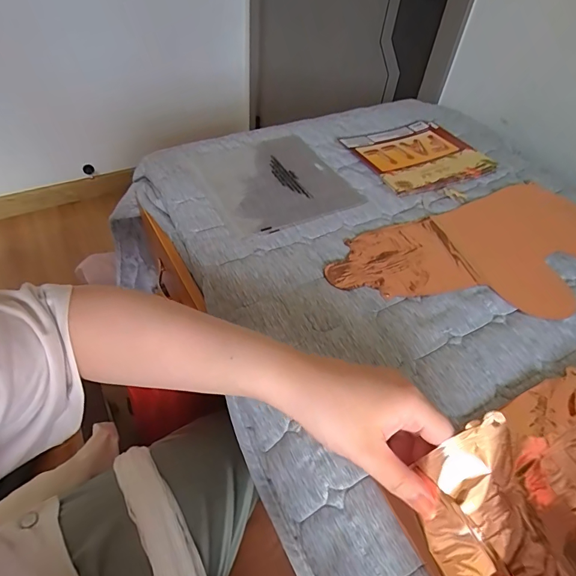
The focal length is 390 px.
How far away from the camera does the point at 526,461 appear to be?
247 mm

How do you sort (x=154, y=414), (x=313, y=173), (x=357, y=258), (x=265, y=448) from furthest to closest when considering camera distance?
1. (x=154, y=414)
2. (x=313, y=173)
3. (x=357, y=258)
4. (x=265, y=448)

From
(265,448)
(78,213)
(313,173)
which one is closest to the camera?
(265,448)

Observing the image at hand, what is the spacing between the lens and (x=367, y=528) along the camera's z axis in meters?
0.290

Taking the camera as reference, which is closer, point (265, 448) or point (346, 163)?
point (265, 448)

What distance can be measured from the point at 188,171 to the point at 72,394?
0.344m

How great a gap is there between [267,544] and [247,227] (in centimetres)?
42.5

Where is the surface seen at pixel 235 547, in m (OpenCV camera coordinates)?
(-0.067, 0.336, 0.504)

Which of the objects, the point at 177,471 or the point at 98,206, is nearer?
the point at 177,471

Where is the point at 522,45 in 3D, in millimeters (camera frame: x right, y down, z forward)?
(512, -528, 848)

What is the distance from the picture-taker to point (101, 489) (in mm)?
474

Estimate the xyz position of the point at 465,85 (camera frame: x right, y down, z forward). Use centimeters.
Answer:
(42.4, -48.5, 92.9)

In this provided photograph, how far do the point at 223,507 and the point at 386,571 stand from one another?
28.7 cm

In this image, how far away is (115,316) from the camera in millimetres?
325

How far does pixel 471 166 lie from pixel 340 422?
0.529m

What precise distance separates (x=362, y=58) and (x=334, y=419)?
179.3 centimetres

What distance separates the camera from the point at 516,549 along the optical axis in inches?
9.51

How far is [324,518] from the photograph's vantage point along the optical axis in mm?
315

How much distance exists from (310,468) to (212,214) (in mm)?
321

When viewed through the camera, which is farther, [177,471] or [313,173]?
[313,173]

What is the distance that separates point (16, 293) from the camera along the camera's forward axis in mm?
315

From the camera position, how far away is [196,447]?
0.542 metres

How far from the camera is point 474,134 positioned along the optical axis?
740 millimetres
